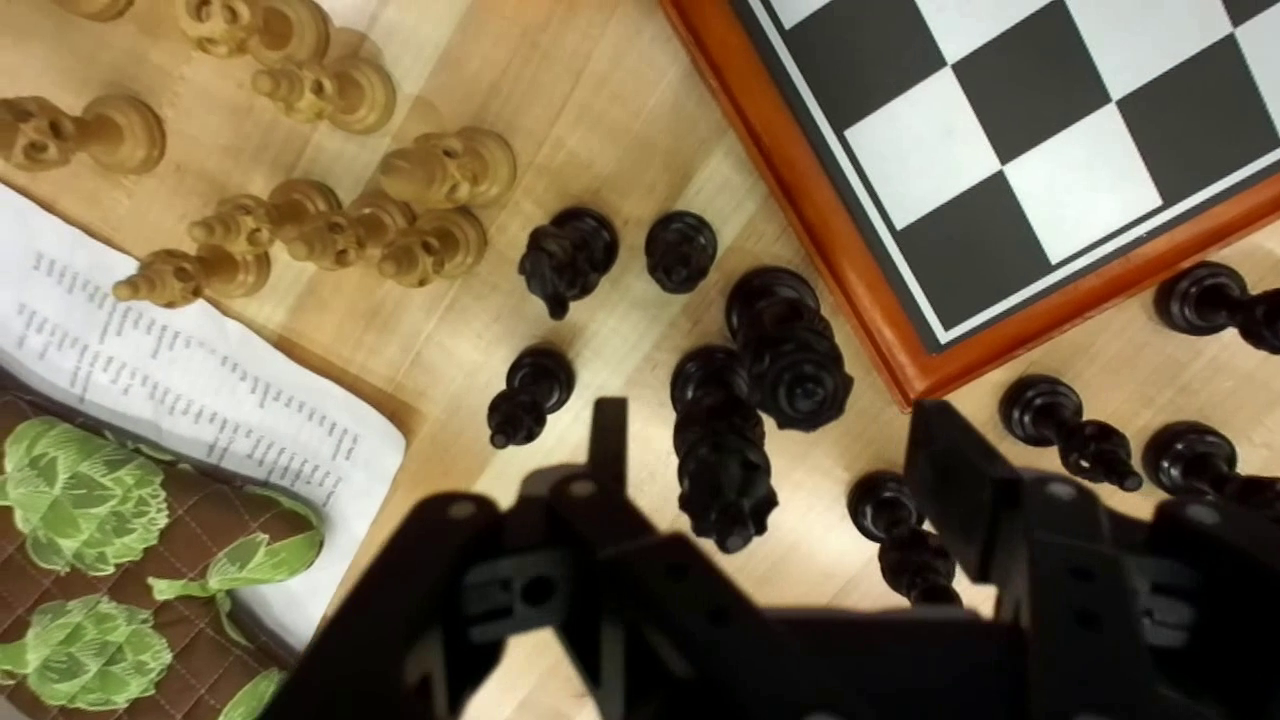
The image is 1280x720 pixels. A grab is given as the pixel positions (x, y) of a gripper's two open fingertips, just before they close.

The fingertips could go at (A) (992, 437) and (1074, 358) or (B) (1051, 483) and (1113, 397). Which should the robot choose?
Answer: B

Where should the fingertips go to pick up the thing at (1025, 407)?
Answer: [[1041, 478], [1124, 402]]

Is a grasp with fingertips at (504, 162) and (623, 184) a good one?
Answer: No

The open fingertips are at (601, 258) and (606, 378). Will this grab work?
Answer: No

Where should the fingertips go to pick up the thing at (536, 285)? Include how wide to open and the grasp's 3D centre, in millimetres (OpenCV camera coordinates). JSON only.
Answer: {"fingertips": [[506, 269], [611, 262]], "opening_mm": 34, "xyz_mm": [-26, -30, 234]}

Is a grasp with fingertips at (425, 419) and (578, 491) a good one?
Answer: No

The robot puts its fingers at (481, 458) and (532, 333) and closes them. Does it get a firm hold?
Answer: Yes

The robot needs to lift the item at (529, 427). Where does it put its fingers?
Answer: [[508, 334], [541, 474]]

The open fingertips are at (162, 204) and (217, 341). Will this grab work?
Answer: Yes

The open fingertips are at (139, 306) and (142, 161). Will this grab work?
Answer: No

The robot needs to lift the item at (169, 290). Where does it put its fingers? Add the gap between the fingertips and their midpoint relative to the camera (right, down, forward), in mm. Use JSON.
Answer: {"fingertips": [[163, 228], [211, 318]], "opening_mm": 35, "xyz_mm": [-166, -32, 269]}

